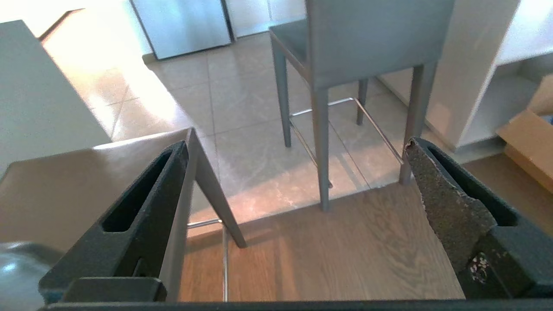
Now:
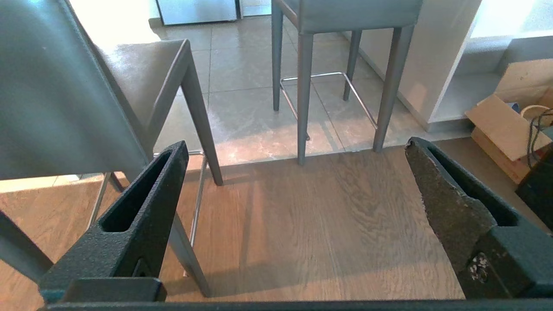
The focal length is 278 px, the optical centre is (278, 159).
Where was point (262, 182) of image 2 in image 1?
[287, 238]
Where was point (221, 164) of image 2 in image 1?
[239, 221]
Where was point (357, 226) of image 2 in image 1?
[399, 282]
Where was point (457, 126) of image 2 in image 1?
[487, 143]
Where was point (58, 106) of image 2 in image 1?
out of view
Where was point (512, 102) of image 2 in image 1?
[549, 115]
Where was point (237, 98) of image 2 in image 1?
[245, 137]
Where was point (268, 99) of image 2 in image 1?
[277, 134]
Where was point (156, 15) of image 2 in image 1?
[149, 51]
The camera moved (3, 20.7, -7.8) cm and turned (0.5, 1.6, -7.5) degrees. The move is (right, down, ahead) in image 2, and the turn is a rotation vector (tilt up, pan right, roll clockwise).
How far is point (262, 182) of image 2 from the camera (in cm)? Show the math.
Match in image 1: (287, 238)
Lens distortion: small
With the camera's turn undone = (287, 238) rotated by (-0.5, -1.6, 7.5) degrees = (269, 241)
Shift in y = 241 - 182 = 59 px
Pixels from centre = 241 - 159 = 82 px
Depth = (focal length * move down - pixels from centre * move ahead) / shift = (278 * 20.7 - 82 * (-7.8)) / 59 = (5754.6 - (-639.6)) / 59 = 6394.2 / 59 = 108.4 cm
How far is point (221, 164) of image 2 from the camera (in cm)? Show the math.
Match in image 1: (239, 221)
Lens distortion: small
With the camera's turn undone = (239, 221) rotated by (-0.5, -1.6, 7.5) degrees = (223, 218)
Shift in y = 218 - 164 = 54 px
Pixels from centre = 218 - 159 = 59 px
Depth = (focal length * move down - pixels from centre * move ahead) / shift = (278 * 20.7 - 59 * (-7.8)) / 54 = (5754.6 - (-460.2)) / 54 = 6214.8 / 54 = 115.1 cm
